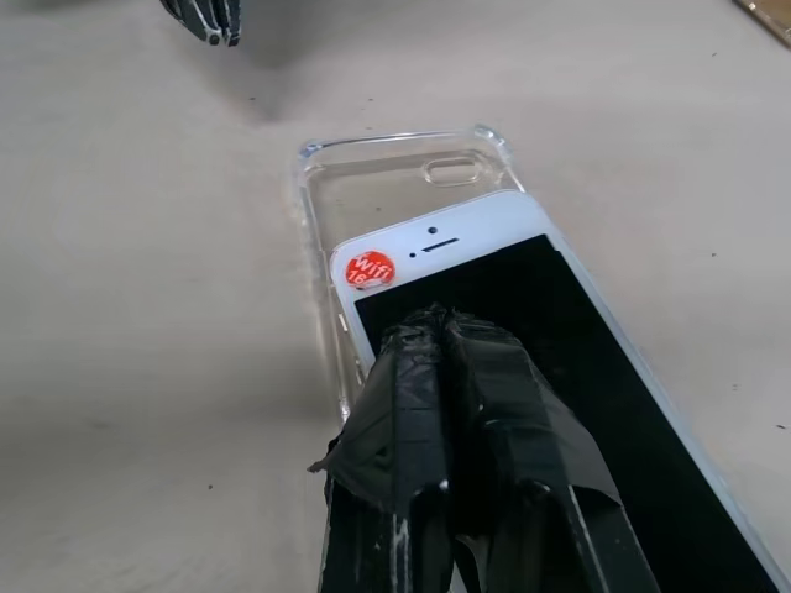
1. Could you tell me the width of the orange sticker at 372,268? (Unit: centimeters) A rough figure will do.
1 cm.
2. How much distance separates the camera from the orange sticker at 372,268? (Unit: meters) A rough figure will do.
0.11 m.
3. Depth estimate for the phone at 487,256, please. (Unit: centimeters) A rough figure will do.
12 cm.
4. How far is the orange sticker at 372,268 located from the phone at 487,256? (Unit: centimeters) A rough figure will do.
3 cm.
